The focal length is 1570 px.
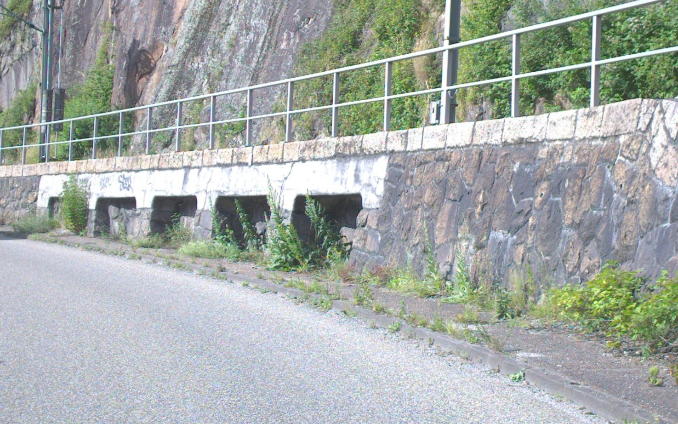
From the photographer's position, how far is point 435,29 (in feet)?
127

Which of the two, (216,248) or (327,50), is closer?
(216,248)

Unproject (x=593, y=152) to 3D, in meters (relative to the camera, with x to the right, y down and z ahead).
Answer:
(2.69, -0.63, 16.64)

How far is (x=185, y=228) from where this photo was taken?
3237 cm

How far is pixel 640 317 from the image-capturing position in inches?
491

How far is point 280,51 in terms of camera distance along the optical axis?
160 feet

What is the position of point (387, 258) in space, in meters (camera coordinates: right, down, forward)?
(0.66, 0.63, 21.57)

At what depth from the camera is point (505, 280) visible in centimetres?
1741

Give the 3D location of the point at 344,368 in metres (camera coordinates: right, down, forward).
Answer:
(0.05, 1.32, 13.44)

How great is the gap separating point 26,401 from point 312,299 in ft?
28.8

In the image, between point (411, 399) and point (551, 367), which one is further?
point (551, 367)

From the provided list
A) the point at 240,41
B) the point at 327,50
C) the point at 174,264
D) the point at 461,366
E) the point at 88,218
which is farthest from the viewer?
the point at 240,41

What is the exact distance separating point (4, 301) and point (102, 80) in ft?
143

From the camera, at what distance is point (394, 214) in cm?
2178

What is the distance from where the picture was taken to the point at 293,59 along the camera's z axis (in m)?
47.9

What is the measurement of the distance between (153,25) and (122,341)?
146ft

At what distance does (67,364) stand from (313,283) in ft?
23.1

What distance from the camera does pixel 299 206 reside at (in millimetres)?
25383

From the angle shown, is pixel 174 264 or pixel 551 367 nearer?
pixel 551 367

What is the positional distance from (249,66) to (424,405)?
39654mm

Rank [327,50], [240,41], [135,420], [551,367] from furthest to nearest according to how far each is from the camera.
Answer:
[240,41] → [327,50] → [551,367] → [135,420]

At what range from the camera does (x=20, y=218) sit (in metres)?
42.5

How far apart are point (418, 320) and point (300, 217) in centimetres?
927
